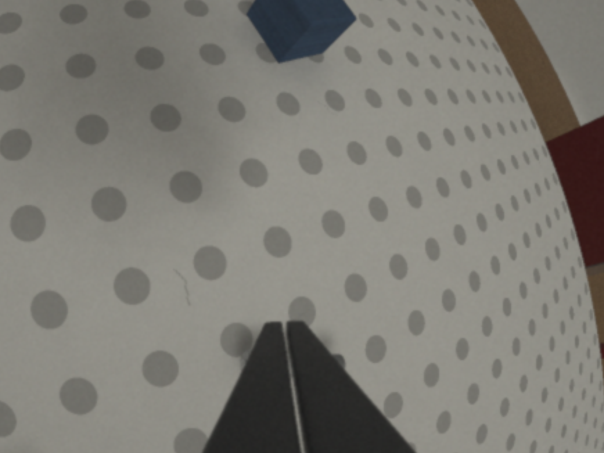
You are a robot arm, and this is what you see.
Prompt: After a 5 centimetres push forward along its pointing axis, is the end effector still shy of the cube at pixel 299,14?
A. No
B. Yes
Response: B.

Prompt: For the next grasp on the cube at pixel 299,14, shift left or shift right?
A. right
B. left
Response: A.

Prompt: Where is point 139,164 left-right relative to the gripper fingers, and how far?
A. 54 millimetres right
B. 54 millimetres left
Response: B.

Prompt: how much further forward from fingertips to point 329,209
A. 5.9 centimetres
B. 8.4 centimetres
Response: B.

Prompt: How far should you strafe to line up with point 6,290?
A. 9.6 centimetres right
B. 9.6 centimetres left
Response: B.

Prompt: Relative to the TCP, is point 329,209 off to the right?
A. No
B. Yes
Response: B.

